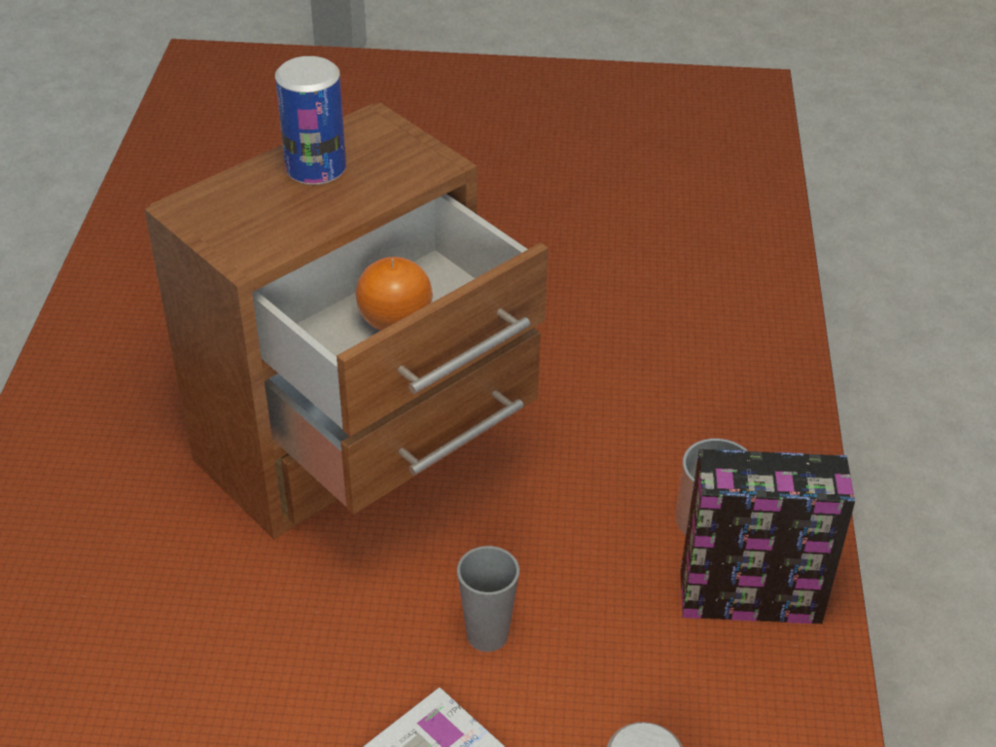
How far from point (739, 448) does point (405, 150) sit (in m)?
0.513

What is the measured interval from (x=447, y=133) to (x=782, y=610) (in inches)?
40.99

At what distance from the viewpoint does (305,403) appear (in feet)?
5.354

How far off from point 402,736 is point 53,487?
57.1 cm

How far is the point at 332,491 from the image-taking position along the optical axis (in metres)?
1.532

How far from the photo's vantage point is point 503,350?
155.1 cm

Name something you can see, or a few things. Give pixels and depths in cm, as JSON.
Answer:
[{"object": "can", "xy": [311, 120], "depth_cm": 147.4}, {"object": "cup", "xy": [487, 608], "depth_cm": 148.9}]

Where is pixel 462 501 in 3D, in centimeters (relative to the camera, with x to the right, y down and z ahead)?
(-4.2, 15.3, 171.3)

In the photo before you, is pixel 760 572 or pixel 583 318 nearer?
pixel 760 572

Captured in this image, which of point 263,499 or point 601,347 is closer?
point 263,499

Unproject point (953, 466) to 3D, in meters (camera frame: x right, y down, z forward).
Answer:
(0.853, 0.174, 2.681)

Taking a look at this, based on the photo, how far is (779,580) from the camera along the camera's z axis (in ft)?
5.041

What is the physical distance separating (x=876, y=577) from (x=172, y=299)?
1440 millimetres

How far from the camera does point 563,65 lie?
8.026ft

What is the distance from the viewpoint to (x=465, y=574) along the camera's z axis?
1.519 meters

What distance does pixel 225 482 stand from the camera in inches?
67.07

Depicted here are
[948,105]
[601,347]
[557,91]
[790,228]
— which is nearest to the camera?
[601,347]

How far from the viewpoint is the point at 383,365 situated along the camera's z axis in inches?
55.17
